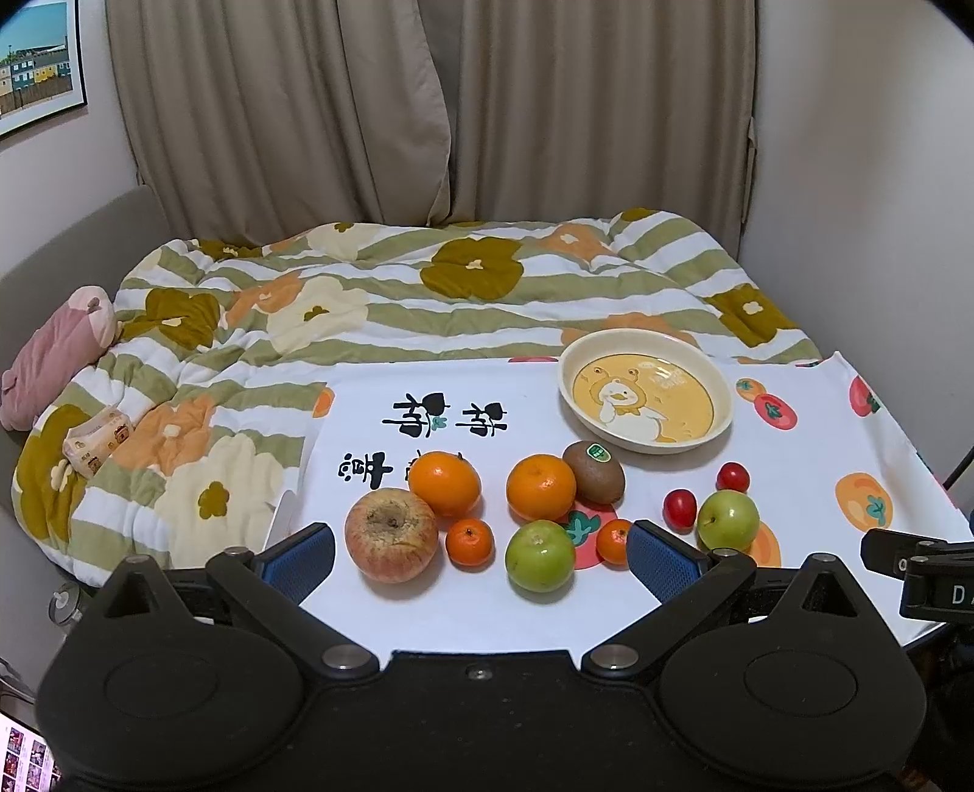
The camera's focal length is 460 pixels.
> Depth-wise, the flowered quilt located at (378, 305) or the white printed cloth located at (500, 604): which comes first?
The white printed cloth is nearer the lens.
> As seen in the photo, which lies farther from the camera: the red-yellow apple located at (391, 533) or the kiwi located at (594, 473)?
The kiwi is the more distant one.
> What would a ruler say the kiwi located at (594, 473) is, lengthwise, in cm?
It's about 6 centimetres long.
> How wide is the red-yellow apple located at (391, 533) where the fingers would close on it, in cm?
I'd put it at 7 centimetres.
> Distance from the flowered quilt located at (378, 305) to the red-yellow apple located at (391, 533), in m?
Roughly 0.78 metres.
